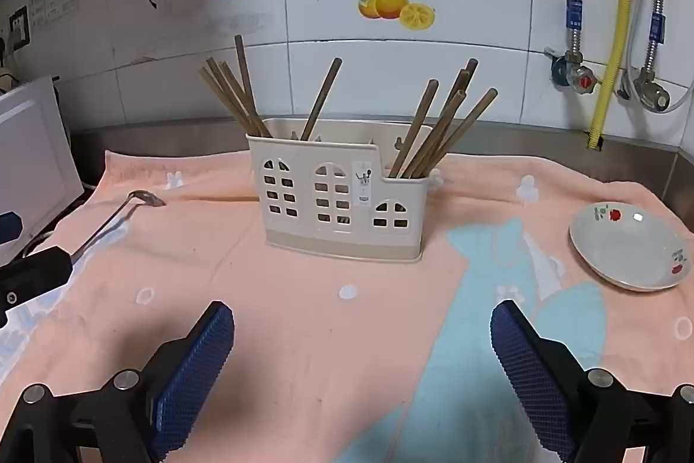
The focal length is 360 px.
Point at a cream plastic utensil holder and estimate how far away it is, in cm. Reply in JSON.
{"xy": [329, 199], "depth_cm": 38.2}
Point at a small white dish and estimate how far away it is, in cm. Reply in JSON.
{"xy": [624, 242], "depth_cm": 40.1}
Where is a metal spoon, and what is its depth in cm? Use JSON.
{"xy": [146, 196], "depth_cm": 49.0}
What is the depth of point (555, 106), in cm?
45.6
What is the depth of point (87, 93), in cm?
52.5
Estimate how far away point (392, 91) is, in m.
0.48
